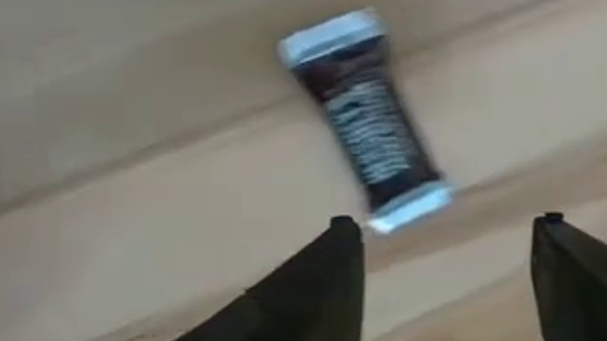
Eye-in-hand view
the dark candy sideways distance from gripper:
2.2 centimeters to the left
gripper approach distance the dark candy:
9.0 centimeters
